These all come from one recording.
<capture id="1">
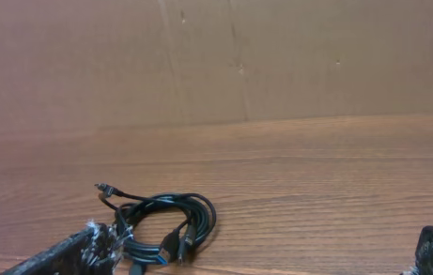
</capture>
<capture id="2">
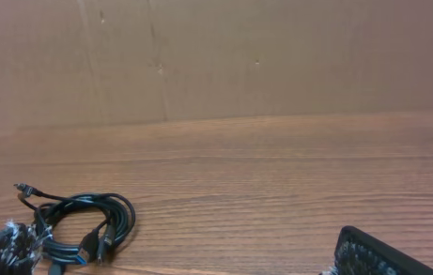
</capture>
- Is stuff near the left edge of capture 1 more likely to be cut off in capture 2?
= yes
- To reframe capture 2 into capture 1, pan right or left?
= left
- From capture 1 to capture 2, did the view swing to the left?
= no
